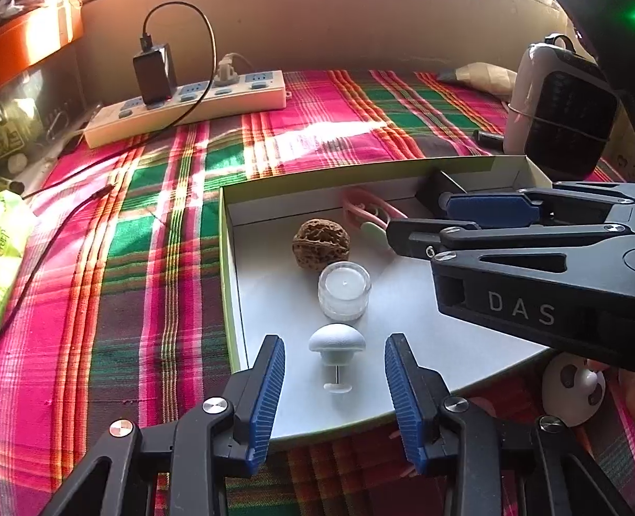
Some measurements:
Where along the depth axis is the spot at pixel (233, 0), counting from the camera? 14.7 inches
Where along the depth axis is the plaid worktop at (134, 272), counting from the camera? 7.5 inches
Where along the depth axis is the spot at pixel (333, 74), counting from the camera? 16.4 inches
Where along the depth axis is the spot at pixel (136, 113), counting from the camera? 12.0 inches
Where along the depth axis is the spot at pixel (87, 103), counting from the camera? 16.2 inches
